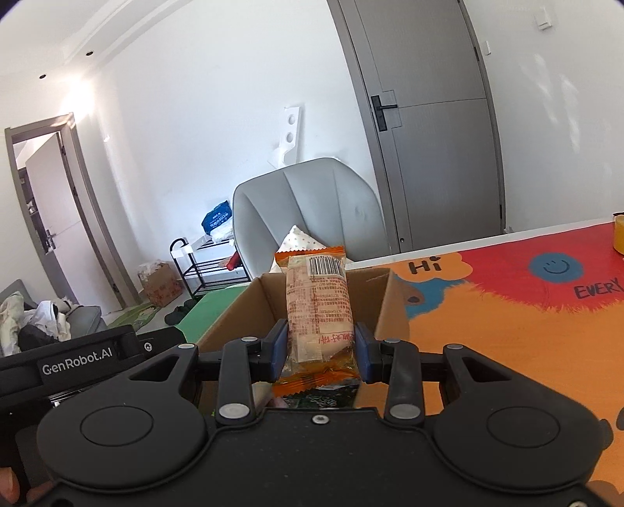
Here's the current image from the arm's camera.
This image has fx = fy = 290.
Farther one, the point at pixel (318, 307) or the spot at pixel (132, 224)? Farther: the spot at pixel (132, 224)
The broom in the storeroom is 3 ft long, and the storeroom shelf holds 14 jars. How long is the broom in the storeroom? 3 ft
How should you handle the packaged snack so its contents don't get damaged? Grip it gently, without squeezing hard
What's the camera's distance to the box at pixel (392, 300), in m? It's about 0.232 m away.
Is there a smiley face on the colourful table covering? Yes
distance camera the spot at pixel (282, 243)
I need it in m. Close to 0.869 m.
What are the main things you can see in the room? Packaged snack, cardboard box, chair, table, doors, black rack
